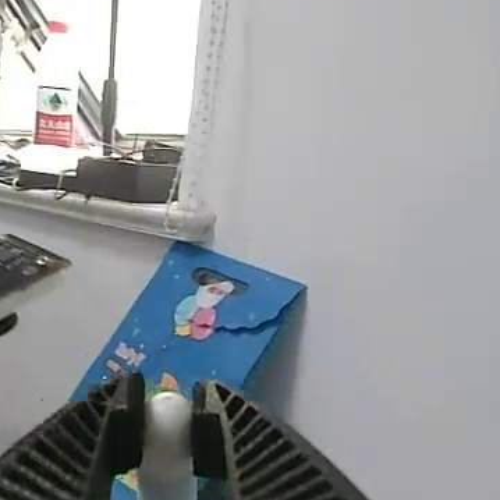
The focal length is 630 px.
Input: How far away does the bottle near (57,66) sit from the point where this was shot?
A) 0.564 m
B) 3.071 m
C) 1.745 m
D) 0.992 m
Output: D)
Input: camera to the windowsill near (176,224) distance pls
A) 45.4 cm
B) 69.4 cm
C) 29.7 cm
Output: B)
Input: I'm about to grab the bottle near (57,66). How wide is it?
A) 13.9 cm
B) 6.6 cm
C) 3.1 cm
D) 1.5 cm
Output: B)
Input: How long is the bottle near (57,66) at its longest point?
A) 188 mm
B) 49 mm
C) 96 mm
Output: A)
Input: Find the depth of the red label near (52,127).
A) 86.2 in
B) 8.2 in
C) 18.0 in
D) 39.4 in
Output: D)
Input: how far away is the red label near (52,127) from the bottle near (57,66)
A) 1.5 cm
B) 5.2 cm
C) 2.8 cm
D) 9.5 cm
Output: D)
